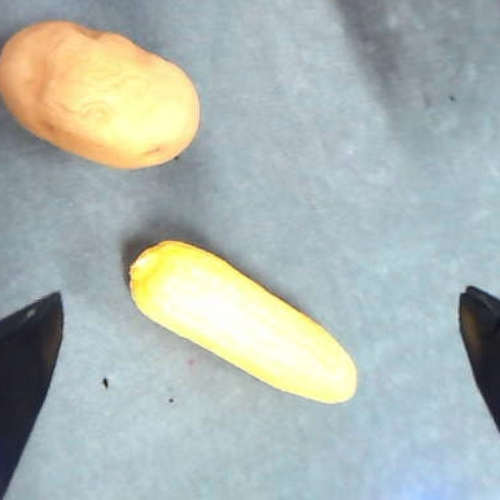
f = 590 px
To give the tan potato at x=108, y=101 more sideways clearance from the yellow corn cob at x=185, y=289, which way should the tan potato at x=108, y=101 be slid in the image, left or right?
left

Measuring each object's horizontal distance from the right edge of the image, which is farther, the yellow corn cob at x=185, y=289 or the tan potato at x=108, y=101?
the tan potato

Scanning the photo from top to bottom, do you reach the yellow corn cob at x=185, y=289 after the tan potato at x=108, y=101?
yes

